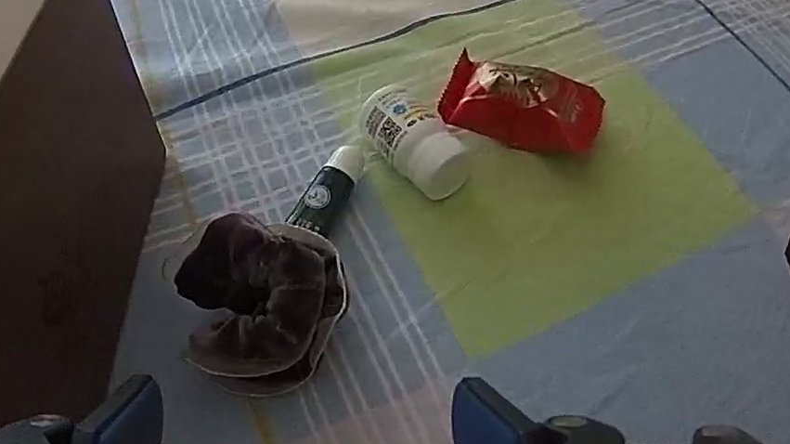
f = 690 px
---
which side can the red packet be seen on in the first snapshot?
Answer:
Right
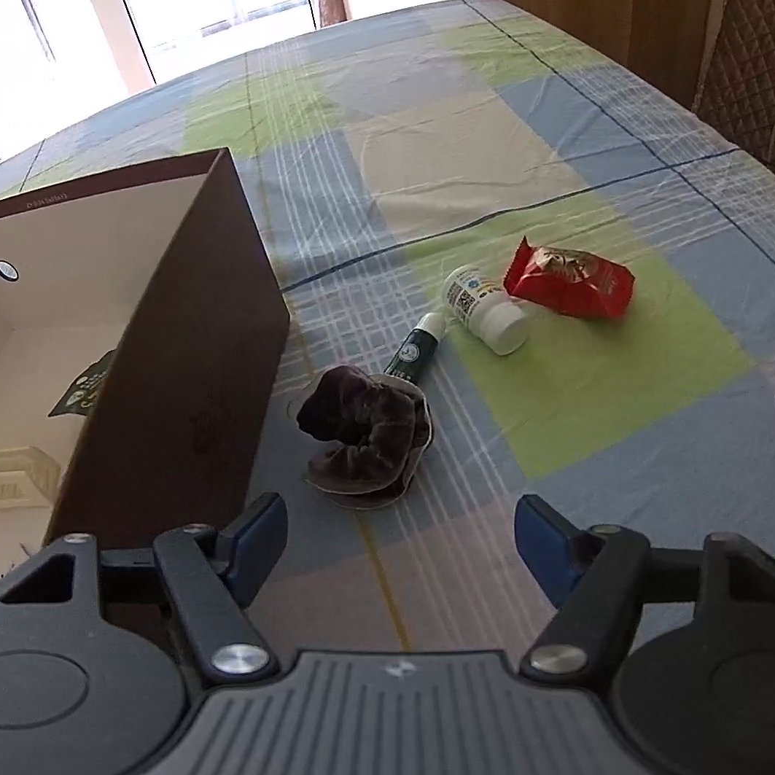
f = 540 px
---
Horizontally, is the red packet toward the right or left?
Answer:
Right
